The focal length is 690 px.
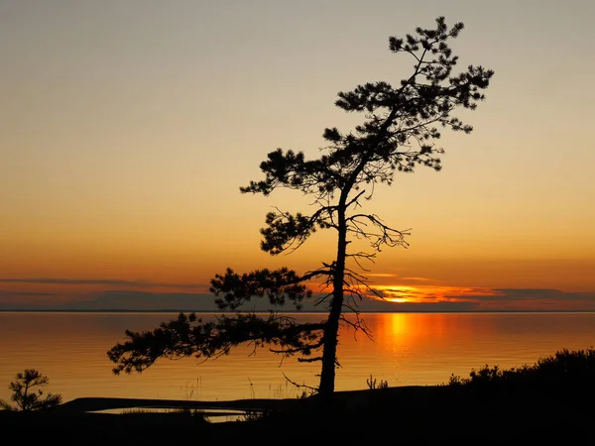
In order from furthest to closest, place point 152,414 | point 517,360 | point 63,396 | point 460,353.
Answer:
point 460,353 → point 517,360 → point 63,396 → point 152,414

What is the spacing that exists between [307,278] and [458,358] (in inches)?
1873

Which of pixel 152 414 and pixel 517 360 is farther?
pixel 517 360

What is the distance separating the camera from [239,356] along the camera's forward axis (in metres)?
71.1

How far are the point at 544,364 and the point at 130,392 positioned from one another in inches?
1113

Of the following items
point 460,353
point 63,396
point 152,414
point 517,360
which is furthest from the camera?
point 460,353

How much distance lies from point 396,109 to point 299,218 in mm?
4771

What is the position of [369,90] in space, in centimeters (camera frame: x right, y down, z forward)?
(235, -434, 2273)

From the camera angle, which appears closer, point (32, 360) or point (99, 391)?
point (99, 391)

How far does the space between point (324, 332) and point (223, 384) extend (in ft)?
83.1

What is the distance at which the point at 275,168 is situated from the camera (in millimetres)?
22656

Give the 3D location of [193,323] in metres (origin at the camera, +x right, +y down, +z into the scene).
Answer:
(-3.31, 3.21, 22.16)

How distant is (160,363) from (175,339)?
4489 centimetres

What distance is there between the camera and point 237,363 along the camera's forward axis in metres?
62.2

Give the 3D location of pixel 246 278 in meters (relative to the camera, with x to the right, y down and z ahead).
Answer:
(-1.65, 1.78, 22.42)

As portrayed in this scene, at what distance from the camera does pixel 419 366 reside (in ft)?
197

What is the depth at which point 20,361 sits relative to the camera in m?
63.0

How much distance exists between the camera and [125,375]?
53.8 meters

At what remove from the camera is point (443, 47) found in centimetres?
2286

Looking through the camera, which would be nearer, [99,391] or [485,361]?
[99,391]

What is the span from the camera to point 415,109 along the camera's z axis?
2320 centimetres

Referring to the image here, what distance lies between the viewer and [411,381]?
4766 cm

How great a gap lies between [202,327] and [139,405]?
31.9ft
